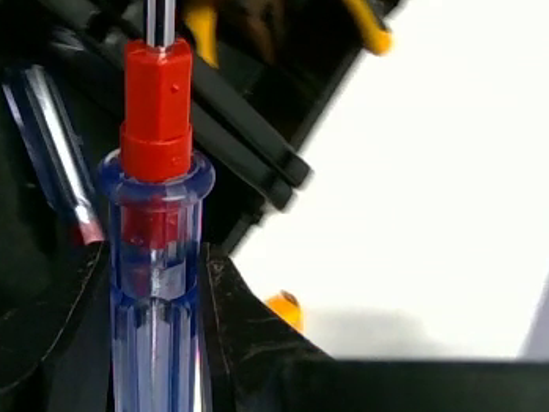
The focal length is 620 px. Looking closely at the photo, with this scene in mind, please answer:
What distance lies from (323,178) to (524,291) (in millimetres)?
302

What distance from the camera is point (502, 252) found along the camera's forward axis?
0.537m

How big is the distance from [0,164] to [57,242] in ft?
0.146

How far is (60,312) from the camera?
3.75 inches

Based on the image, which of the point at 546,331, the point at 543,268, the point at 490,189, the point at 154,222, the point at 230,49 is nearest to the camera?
the point at 154,222

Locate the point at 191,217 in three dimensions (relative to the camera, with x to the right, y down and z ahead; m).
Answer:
(-0.018, 0.002, 0.130)

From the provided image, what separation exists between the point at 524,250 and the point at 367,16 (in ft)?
1.165

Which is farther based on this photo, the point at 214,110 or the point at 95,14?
the point at 214,110

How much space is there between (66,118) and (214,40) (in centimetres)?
8.7

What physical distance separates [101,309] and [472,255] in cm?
43.3

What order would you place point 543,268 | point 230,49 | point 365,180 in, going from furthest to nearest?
point 543,268 → point 365,180 → point 230,49

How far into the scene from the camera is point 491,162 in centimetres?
48.6

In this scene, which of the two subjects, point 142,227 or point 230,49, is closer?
point 142,227

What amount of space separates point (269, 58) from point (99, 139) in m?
0.094

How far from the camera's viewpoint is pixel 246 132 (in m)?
0.213

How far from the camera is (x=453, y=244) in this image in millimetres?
484

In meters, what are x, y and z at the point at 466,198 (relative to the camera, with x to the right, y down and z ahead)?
(0.138, -0.006, 0.477)

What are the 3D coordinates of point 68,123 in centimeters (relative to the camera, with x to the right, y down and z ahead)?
(-7.9, -3.2, 22.9)

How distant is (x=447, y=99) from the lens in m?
0.427

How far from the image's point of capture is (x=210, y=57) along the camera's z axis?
0.884 ft

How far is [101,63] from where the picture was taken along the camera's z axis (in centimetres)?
17.4

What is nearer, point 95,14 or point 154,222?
point 154,222

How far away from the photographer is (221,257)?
0.434 feet
